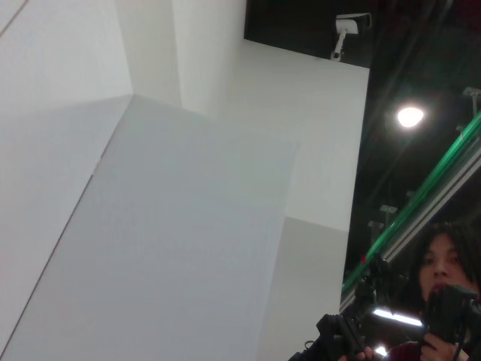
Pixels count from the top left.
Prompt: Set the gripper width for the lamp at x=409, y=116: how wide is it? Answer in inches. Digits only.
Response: 7.7

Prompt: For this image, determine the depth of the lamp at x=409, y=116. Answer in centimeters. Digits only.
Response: 377.6

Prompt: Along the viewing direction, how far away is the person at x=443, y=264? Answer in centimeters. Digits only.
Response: 109.3

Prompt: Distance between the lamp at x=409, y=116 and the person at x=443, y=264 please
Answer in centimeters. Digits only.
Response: 293.2

